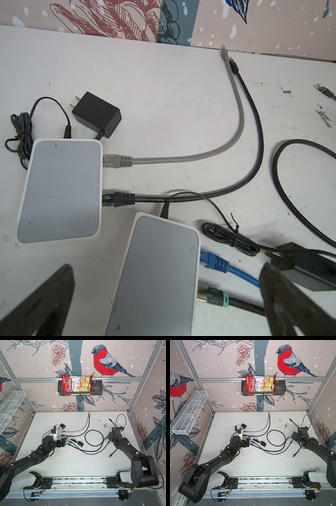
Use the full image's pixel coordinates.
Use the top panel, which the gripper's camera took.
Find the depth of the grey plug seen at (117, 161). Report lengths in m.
0.219

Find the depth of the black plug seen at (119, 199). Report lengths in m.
0.199

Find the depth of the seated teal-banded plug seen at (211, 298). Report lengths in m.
0.173

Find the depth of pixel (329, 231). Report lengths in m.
0.259

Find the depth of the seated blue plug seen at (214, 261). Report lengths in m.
0.191

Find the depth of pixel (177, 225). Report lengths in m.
0.192

